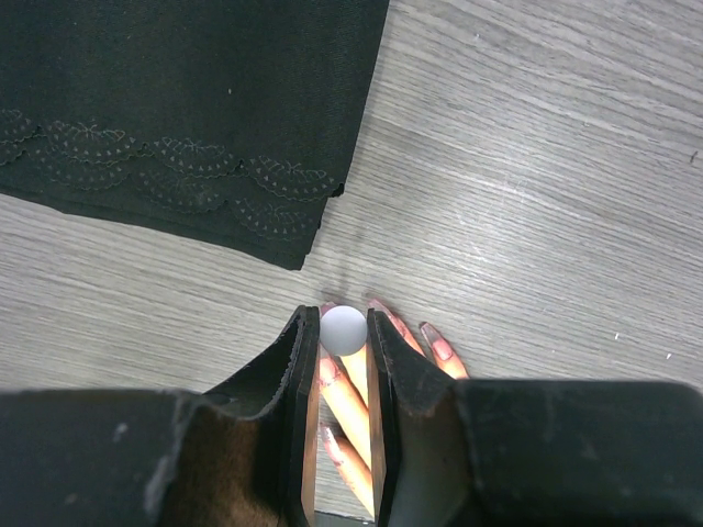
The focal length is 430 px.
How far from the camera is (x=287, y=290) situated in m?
0.20

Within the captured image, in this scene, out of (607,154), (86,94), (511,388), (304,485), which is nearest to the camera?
(511,388)

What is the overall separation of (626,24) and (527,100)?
0.138 ft

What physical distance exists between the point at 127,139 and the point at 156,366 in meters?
0.11

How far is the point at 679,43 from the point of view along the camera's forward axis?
0.527 feet

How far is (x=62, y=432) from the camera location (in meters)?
0.03

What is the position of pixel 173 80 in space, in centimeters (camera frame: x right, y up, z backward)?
(-6.4, 6.6, -15.2)

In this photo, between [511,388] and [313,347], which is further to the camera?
[313,347]

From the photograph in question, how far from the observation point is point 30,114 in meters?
0.15

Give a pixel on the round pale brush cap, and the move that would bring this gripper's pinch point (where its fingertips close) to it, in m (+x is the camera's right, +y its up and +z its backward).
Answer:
(342, 331), offset (0.000, -0.005, -0.004)

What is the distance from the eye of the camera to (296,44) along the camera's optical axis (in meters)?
0.15

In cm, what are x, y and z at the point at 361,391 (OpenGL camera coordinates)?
(0.4, -5.8, -19.9)

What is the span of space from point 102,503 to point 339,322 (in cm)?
12.6

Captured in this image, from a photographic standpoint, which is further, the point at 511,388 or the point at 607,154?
the point at 607,154

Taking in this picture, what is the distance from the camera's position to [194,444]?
0.04 metres

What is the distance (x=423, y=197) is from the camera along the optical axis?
183 mm

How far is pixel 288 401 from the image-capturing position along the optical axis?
7.4 centimetres

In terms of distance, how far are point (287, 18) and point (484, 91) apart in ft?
0.26
